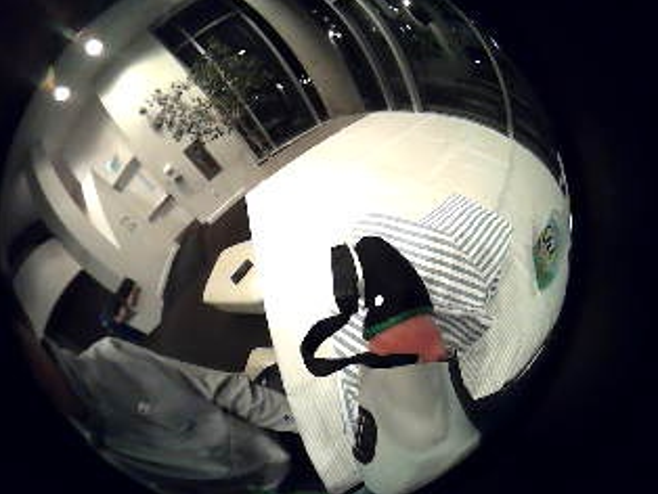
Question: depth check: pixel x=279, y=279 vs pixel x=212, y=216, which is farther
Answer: Pixel x=212, y=216

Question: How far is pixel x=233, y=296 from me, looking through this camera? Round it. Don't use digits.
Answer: Seventy-six centimetres

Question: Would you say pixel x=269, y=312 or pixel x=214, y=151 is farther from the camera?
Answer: Pixel x=214, y=151

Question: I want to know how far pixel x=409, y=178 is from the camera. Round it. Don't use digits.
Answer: Thirty-six centimetres

